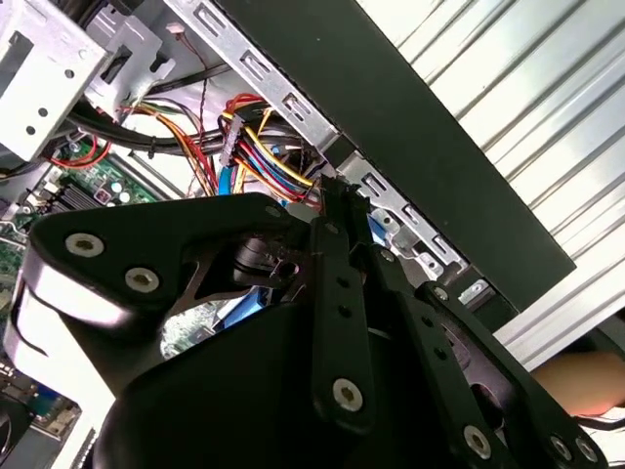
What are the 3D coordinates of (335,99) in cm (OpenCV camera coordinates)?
(1.0, -5.2, 15.1)

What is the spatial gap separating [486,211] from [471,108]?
0.19 meters

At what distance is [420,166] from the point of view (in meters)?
0.16

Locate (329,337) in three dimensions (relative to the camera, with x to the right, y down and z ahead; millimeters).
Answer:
(4, 20, 73)

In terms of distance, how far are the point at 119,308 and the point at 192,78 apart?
0.28m

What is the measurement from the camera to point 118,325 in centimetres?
6.7

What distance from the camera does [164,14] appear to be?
0.911ft

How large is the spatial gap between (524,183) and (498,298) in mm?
210

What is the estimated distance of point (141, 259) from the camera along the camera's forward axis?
0.07 meters

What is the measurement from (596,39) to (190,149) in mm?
331

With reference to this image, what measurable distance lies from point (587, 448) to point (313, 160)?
24.5cm

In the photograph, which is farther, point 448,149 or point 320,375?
point 448,149

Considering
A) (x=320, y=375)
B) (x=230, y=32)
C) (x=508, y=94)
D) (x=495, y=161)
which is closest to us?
(x=320, y=375)

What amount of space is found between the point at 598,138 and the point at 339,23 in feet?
1.05

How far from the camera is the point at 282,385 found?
0.225 ft

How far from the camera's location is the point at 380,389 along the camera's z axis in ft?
0.25

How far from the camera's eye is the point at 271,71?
149mm

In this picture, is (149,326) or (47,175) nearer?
(149,326)

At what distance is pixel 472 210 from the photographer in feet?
0.57

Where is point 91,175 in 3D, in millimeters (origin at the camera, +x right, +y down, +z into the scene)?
(-180, -47, 315)

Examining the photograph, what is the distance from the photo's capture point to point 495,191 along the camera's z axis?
171mm

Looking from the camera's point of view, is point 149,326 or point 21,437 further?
point 21,437

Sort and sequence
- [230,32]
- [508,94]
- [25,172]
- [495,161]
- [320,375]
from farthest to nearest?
[495,161] → [508,94] → [25,172] → [230,32] → [320,375]
